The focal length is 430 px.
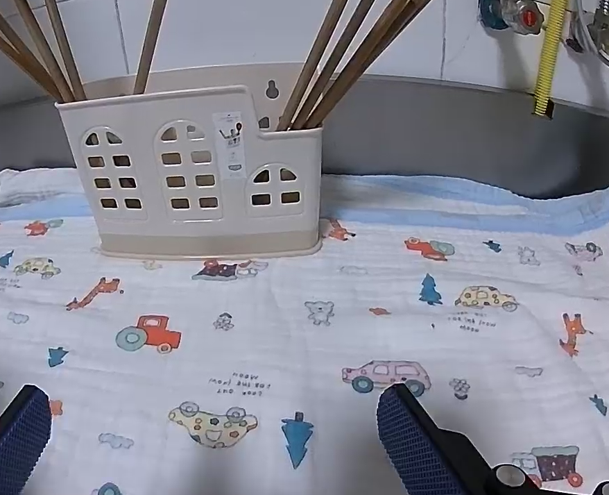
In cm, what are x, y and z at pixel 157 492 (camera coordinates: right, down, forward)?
(-7.0, 12.7, 18.4)

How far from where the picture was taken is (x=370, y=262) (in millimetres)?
346

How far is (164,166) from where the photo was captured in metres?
0.292

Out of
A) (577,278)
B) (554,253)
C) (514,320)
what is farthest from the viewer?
(554,253)

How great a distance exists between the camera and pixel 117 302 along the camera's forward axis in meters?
0.295

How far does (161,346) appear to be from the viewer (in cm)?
26.5

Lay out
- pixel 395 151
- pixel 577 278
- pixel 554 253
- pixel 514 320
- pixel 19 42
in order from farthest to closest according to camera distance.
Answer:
1. pixel 395 151
2. pixel 554 253
3. pixel 577 278
4. pixel 514 320
5. pixel 19 42

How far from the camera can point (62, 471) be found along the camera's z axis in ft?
0.603

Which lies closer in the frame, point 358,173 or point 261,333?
point 261,333

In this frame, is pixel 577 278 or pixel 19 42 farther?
pixel 577 278

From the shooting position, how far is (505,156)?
44.0 cm

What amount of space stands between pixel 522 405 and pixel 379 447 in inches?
4.04

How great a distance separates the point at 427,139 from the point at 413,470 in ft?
1.281

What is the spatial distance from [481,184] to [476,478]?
43.1cm

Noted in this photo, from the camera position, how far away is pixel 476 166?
1.467 feet

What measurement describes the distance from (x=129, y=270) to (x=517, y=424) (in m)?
0.309

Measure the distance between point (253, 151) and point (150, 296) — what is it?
5.16 inches

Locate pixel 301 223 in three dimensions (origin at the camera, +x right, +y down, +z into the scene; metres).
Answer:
(-0.002, -0.018, 0.336)

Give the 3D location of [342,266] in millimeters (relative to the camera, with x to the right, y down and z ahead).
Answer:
(31, 15, 341)

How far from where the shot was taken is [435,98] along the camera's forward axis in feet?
1.332

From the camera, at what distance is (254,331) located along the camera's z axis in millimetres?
279

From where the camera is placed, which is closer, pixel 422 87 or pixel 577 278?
pixel 577 278

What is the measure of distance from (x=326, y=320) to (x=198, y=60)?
28.8 cm
